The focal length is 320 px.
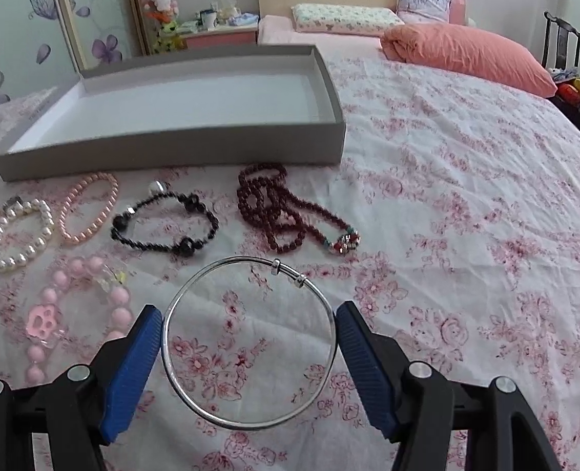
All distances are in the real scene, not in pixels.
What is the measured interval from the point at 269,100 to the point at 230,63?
0.346 feet

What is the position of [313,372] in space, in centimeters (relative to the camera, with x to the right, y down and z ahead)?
(1.1, 6.0, 13.0)

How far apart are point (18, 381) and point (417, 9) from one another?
2343 mm

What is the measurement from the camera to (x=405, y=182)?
0.702ft

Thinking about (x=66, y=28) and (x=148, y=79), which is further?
(x=66, y=28)

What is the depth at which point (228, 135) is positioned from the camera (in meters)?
0.20

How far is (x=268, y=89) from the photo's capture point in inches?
12.07

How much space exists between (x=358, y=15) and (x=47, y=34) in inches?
64.84

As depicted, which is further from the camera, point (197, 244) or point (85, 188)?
point (85, 188)

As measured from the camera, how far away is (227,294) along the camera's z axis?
0.511ft

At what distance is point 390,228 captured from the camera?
18.5 cm

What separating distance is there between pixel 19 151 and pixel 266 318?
25.2cm

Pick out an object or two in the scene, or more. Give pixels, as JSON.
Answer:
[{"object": "thin silver hoop bangle", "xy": [250, 424]}]

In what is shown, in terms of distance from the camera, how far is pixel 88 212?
19.2 cm

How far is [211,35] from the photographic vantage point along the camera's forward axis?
159.4 cm

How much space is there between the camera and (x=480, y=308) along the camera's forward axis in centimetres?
14.8

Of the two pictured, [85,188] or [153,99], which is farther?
[153,99]

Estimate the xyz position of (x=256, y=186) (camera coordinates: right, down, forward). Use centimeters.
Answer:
(-2.1, -3.2, 20.3)
